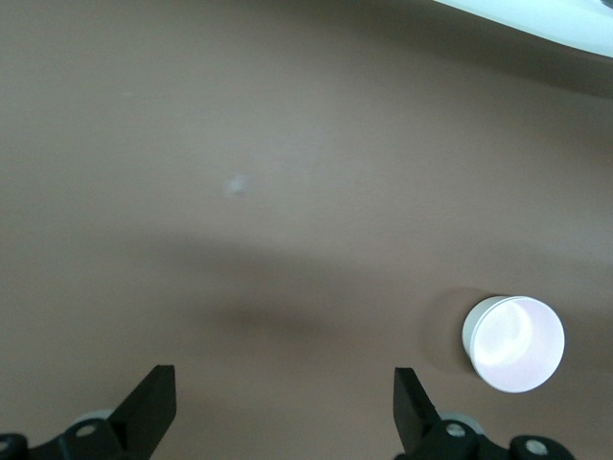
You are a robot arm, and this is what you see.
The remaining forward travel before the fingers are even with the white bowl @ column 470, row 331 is 0.303 m.
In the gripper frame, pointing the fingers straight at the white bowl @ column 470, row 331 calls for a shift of 0.216 m right and 0.089 m down.
